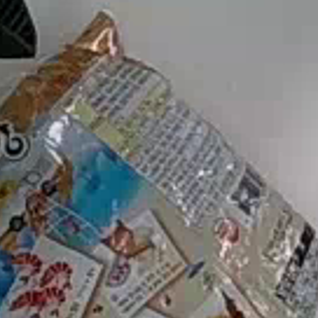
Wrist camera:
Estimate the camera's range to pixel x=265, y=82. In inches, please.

13.6in

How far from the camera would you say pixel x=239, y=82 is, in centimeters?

33.4cm

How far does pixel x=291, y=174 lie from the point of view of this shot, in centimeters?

34.0cm

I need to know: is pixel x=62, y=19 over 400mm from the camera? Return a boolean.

false

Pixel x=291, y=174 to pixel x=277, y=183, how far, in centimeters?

1.5cm

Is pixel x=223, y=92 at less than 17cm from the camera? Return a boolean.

false

